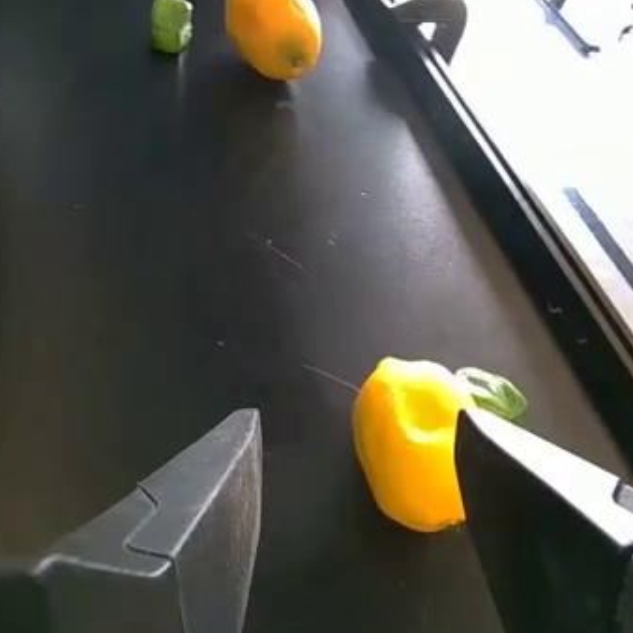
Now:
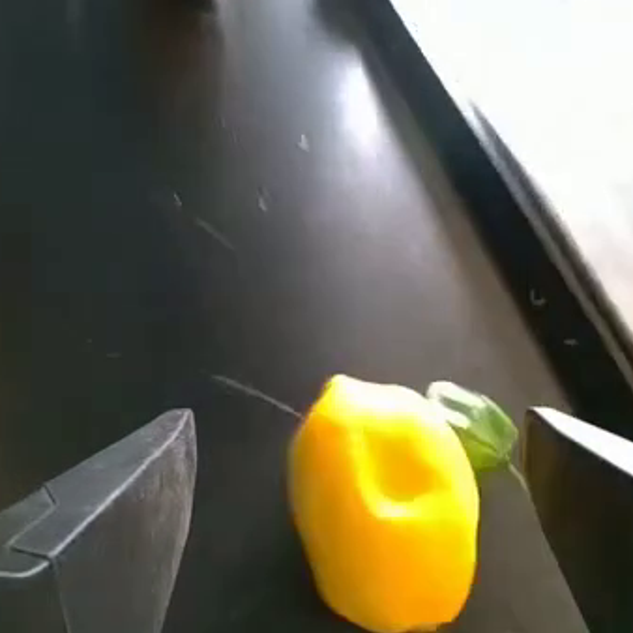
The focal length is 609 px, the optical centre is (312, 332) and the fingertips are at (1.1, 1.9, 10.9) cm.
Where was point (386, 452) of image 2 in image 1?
[417, 401]
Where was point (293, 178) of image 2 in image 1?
[355, 221]
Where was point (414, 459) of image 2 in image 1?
[438, 405]
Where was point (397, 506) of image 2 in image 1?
[426, 434]
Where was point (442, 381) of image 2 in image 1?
[470, 366]
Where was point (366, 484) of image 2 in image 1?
[404, 422]
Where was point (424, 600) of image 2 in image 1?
[446, 503]
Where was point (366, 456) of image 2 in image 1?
[404, 404]
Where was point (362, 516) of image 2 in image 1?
[402, 443]
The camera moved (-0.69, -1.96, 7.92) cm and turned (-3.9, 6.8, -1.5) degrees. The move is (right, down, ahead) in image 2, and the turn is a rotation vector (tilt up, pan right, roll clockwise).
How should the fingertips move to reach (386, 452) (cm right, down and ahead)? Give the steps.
In image 1: (417, 401)
Lens distortion: small
Corrected for the turn = (417, 401) rotated by (3.9, -6.8, 1.5) degrees = (342, 360)
Shift in y = 360 - 452 = -92 px
Pixels from centre = 360 - 332 = 28 px
Depth = (focal length · move down - pixels from centre · move ahead) / shift = (609 · (-1.96) - 28 · 7.92) / (-92) = (-1193.64 - 221.76) / (-92) = -1415.4 / (-92) = 15.4 cm
Right of the camera = (x - centre x) · depth / focal length = (386 - 312) · 15.4 / 609 = 1.9 cm
Down from the camera = (y - centre y) · depth / focal length = (452 - 332) · 15.4 / 609 = 3.0 cm
From the fingertips = (right, down, depth) - fingertips = (1.9, 3.0, 15.4) - (1.1, 1.9, 10.9) = (0.8, 1.1, 4.5) cm
Would the fingertips close on that exact spot? no
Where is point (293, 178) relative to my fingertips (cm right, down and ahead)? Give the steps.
In image 1: (355, 221)
Lens distortion: small
Corrected for the turn = (355, 221) rotated by (3.9, -6.8, 1.5) degrees = (286, 178)
Shift in x = 286 - 293 = -7 px, too small to triangulate
Depth by eye ≈ 27.1 cm
Right of the camera = (x - centre x) · depth / focal length = (293 - 312) · 27.1 / 609 = -0.8 cm
Down from the camera = (y - centre y) · depth / focal length = (178 - 332) · 27.1 / 609 = -6.9 cm
From the fingertips = (right, down, depth) - fingertips = (-0.8, -6.9, 27.1) - (1.1, 1.9, 10.9) = (-1.9, -8.8, 16.2) cm
Would the fingertips close on that exact spot? no
